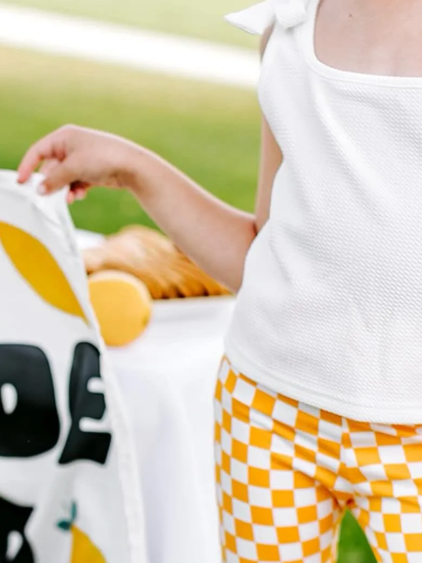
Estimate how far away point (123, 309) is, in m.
2.084
